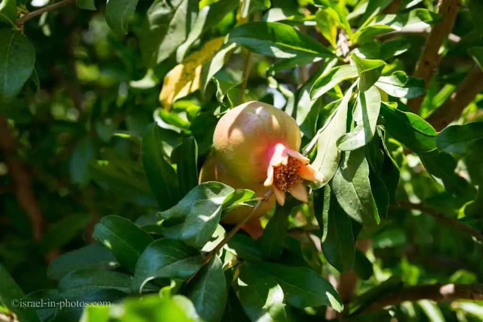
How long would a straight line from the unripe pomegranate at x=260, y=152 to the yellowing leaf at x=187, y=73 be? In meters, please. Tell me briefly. Approximately 0.157 m.
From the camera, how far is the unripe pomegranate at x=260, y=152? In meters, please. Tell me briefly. I'd say 0.507 m.
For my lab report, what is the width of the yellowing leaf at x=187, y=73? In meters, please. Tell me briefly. Maybe 0.023 m.
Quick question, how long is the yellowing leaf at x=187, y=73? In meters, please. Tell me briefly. Around 0.071 m long.
